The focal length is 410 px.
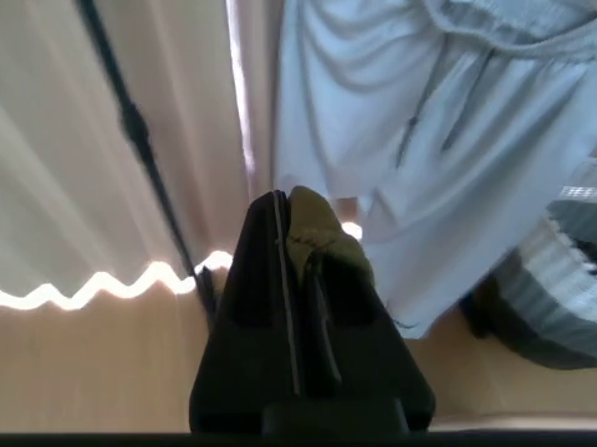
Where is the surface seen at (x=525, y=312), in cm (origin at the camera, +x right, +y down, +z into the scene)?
(56.4, 22.4, 108.3)

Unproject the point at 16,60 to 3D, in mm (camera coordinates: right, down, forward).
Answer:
(-447, -260, 595)

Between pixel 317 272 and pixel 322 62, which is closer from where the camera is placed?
pixel 317 272

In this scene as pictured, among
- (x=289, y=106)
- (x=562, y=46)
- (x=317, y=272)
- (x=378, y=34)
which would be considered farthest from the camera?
(x=289, y=106)

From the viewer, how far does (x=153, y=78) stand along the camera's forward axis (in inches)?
28.40

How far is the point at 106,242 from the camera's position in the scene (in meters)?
1.066

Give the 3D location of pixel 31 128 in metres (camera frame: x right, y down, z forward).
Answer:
(-0.489, -0.175, 0.692)

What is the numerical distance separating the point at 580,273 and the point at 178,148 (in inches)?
34.52

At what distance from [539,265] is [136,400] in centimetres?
111.2

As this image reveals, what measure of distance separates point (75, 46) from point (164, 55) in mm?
157

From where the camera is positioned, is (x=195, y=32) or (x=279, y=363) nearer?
(x=279, y=363)

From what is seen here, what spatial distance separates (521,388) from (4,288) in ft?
5.171

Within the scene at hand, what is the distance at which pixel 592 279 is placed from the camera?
86.8 cm

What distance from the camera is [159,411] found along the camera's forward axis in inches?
44.63

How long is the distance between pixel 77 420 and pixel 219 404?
52.50 inches

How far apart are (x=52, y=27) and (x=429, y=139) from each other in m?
0.587

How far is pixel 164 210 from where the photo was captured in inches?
27.51

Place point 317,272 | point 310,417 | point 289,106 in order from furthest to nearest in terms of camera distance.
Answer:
point 289,106, point 317,272, point 310,417

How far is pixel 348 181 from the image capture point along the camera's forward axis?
803 mm

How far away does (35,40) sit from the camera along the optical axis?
59.5 centimetres

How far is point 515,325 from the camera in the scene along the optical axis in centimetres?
115.2

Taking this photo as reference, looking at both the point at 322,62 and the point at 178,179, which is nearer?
the point at 322,62

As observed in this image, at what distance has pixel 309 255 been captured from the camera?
0.328 ft
